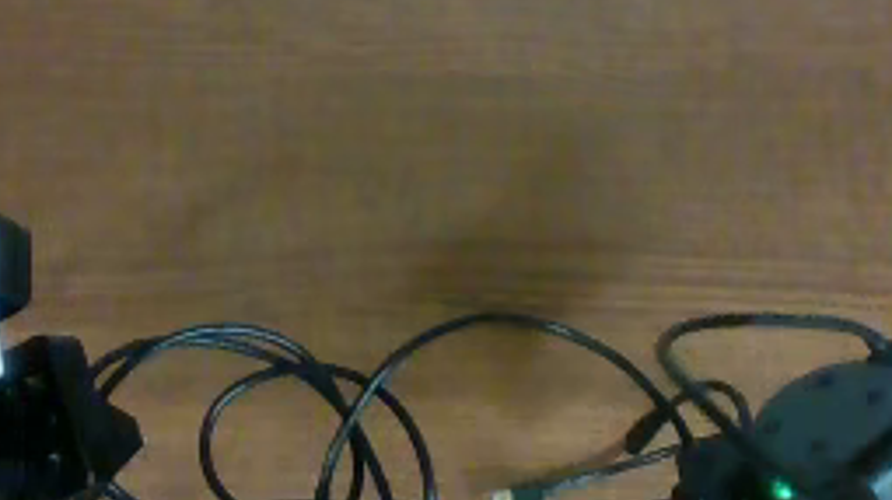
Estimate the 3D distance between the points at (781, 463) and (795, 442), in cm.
1.1
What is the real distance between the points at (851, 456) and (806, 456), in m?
0.018
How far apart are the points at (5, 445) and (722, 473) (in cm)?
28.3
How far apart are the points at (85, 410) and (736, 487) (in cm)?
27.7
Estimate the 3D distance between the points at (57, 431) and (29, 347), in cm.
3.5
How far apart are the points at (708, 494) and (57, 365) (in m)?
0.263
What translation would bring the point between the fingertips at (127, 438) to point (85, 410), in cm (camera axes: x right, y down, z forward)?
-1.2, -1.6, -3.3
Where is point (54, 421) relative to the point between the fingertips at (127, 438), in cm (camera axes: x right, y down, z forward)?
-0.9, -1.9, -10.5
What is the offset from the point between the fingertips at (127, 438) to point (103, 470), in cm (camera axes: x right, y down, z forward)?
1.0, 0.0, -10.7
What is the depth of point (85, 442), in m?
0.616
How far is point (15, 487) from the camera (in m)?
0.619
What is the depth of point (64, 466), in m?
0.616
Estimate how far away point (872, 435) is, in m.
0.528
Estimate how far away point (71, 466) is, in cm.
61.5
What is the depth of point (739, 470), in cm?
64.5
